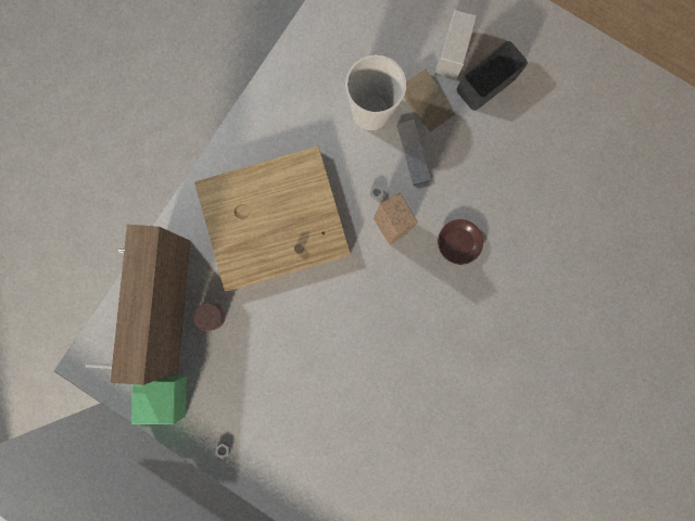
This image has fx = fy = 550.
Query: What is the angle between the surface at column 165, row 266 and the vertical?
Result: Roughly 0°.
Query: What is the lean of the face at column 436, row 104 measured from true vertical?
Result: Roughly 78°.
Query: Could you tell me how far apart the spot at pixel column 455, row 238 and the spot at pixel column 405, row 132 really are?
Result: Roughly 180mm.
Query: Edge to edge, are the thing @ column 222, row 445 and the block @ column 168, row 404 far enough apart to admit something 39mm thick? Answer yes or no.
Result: Yes.
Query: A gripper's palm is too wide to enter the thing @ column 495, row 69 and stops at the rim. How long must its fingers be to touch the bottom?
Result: Roughly 46mm.
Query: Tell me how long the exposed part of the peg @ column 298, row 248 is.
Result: Roughly 11mm.
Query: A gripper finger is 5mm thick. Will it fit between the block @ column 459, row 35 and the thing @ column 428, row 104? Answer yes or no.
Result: Yes.
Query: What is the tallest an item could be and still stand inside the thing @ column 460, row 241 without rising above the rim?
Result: Roughly 10mm.
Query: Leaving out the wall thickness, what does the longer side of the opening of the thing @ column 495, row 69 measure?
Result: Roughly 87mm.
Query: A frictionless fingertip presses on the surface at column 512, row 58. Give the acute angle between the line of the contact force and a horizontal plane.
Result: Roughly 0°.
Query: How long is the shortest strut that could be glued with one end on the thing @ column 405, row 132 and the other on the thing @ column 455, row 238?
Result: Roughly 71mm.
